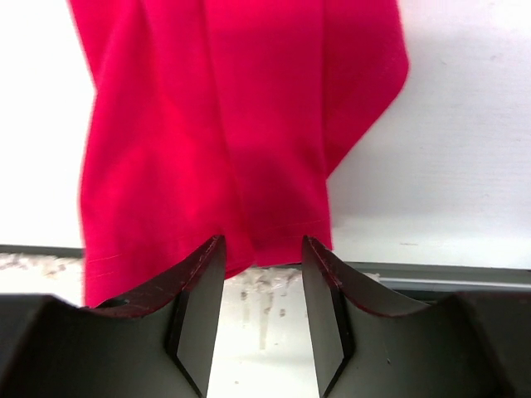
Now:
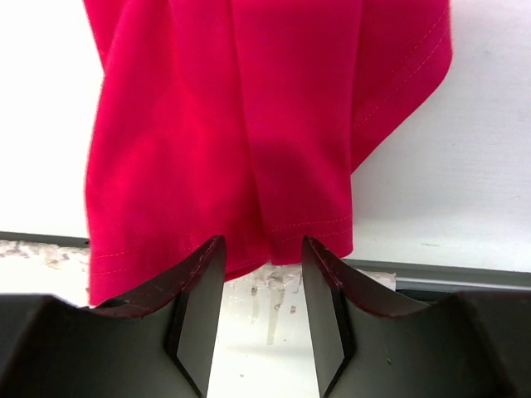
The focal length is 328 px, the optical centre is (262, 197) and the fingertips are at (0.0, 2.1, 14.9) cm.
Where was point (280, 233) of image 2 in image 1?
[262, 236]
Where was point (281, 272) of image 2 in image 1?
[269, 275]
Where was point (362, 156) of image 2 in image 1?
[336, 161]
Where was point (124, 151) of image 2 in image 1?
[114, 162]
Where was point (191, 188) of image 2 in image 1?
[177, 196]
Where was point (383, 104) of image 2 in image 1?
[350, 112]
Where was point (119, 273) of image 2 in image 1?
[112, 275]
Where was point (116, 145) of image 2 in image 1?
[107, 156]
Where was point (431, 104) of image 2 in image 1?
[396, 110]
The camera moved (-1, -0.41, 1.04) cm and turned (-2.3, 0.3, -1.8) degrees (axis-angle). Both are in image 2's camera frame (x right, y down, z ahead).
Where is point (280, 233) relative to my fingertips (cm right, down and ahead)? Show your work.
Match in image 1: (262, 236)
Lens distortion: small
With the camera's turn undone = (262, 236) rotated by (2.3, -0.3, 1.8) degrees = (259, 223)
Shift in x = 259 - 280 = -21 px
Pixels from centre = 259 - 262 = -3 px
Depth = (focal length * move right - pixels from centre * move ahead) / shift = (328 * (-1) - (-3) * 1.04) / (-21) = (-328 - (-3.12)) / (-21) = -324.88 / (-21) = 15.5 cm
Right of the camera = (x - centre x) * depth / focal length = (280 - 262) * 15.5 / 328 = 0.9 cm
Down from the camera = (y - centre y) * depth / focal length = (233 - 197) * 15.5 / 328 = 1.7 cm
Offset = (right, down, depth) - fingertips = (0.9, 1.7, 15.5) - (0.0, 2.1, 14.9) = (0.9, -0.4, 0.6) cm
Would closing now pinch that exact spot? maybe
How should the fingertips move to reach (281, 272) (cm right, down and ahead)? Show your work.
Match in image 1: (269, 275)
Lens distortion: small
With the camera's turn undone = (269, 275) rotated by (2.3, -0.3, 1.8) degrees = (265, 261)
Shift in x = 265 - 281 = -16 px
Pixels from centre = 265 - 262 = 3 px
Depth = (focal length * move right - pixels from centre * move ahead) / shift = (328 * (-1) - 3 * 1.04) / (-16) = (-328 - 3.12) / (-16) = -331.12 / (-16) = 20.7 cm
Right of the camera = (x - centre x) * depth / focal length = (281 - 262) * 20.7 / 328 = 1.2 cm
Down from the camera = (y - centre y) * depth / focal length = (272 - 197) * 20.7 / 328 = 4.7 cm
Offset = (right, down, depth) - fingertips = (1.2, 4.7, 20.7) - (0.0, 2.1, 14.9) = (1.2, 2.6, 5.8) cm
Would closing now pinch that exact spot? no
